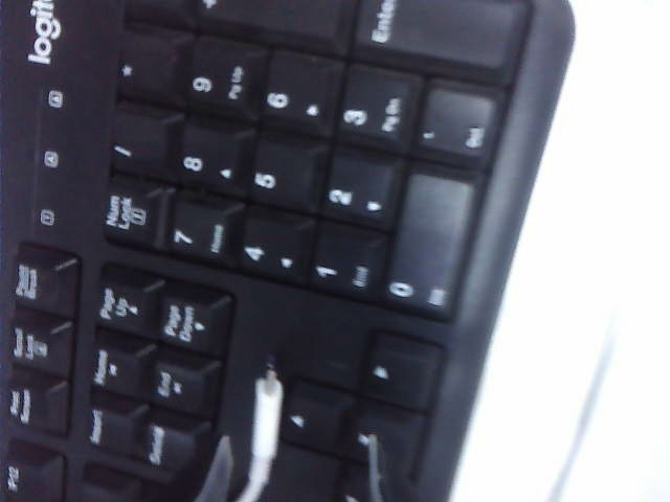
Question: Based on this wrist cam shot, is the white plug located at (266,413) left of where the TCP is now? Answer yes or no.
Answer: Yes

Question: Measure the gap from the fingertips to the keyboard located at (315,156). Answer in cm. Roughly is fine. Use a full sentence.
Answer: Measured from the fingertips, the keyboard located at (315,156) is 6 centimetres away.

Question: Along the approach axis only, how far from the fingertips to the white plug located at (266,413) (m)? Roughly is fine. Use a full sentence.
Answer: For the fingertips to be even with the white plug located at (266,413), the arm must advance 0.02 metres.

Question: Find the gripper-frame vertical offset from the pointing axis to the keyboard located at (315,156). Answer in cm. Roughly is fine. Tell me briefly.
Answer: Shift 4 centimetres up.

